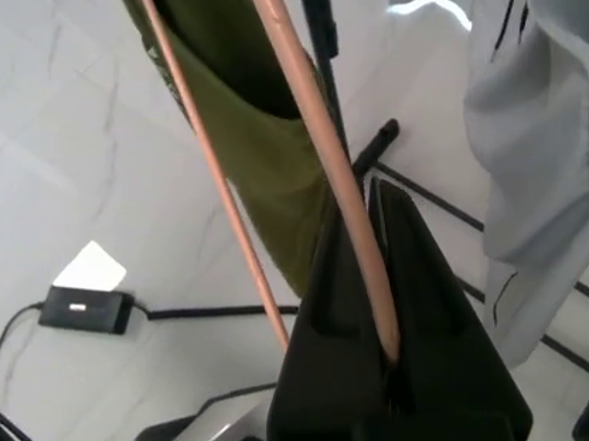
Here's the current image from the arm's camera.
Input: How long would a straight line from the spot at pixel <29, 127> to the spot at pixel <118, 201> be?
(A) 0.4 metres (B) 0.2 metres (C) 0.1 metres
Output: (A) 0.4 metres
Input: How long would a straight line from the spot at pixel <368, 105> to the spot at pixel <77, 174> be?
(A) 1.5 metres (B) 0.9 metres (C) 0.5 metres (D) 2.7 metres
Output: (B) 0.9 metres
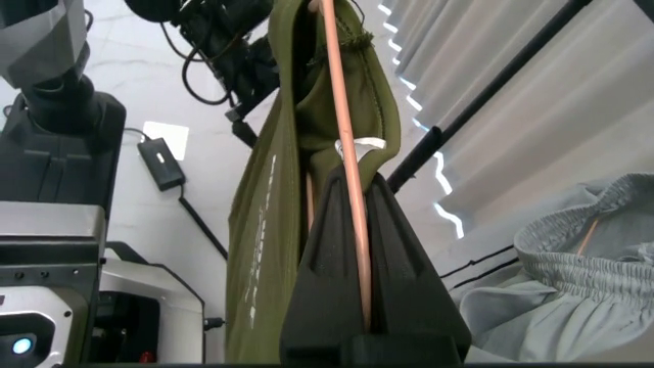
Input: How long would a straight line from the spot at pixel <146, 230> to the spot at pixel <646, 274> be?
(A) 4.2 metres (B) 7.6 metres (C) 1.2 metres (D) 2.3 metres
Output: (C) 1.2 metres
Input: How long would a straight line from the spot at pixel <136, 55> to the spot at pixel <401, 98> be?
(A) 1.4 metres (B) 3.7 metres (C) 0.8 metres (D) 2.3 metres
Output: (A) 1.4 metres
